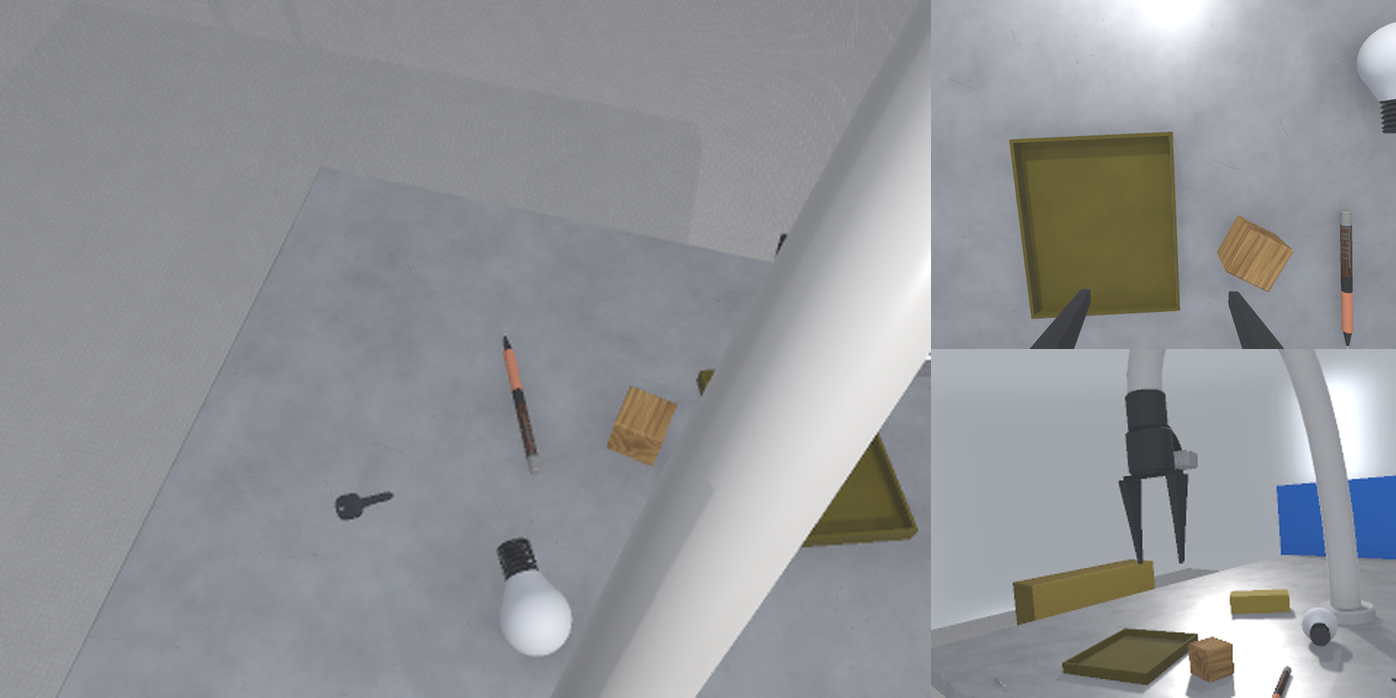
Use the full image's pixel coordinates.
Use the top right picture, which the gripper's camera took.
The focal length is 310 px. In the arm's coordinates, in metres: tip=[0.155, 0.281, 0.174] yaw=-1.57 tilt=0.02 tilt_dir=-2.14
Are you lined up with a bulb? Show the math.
Bulb: pixel (1380, 71)
Going straight down, the gripper lands at: (1158, 214)
Offset right in the image ≈ 0.161 m
Offset up in the image ≈ 0.120 m
Image right, in the arm's axes = (cos(yaw), sin(yaw)) = (cos(-1.57), sin(-1.57)) = (0.001, -1.000)
Image up, in the arm's axes = (-sin(yaw), cos(yaw)) = (1.000, 0.001)
Move = offset right · image right + offset up · image up = 0.161 · (0.001, -1.000) + 0.120 · (1.000, 0.001) = (0.120, -0.161) m
Target = tip + move = (0.155, 0.281) + (0.120, -0.161) = (0.275, 0.120) m
Length of the move = √(0.120² + (-0.161)²) = 0.201 m
Lined up (within 0.02 m)? 0.201 ≥ 0.02, so no
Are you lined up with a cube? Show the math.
Cube: pixel (1253, 254)
Going straight down, the gripper lands at: (1158, 214)
Offset right in the image ≈ 0.075 m
Offset up in the image ≈ -0.021 m
Image right, in the arm's axes = (cos(yaw), sin(yaw)) = (cos(-1.57), sin(-1.57)) = (0.001, -1.000)
Image up, in the arm's axes = (-sin(yaw), cos(yaw)) = (1.000, 0.001)
Move = offset right · image right + offset up · image up = 0.075 · (0.001, -1.000) + (-0.021) · (1.000, 0.001) = (-0.021, -0.075) m
Target = tip + move = (0.155, 0.281) + (-0.021, -0.075) = (0.134, 0.206) m
Length of the move = √((-0.021)² + (-0.075)²) = 0.078 m
Lined up (within 0.02 m)? 0.078 ≥ 0.02, so no
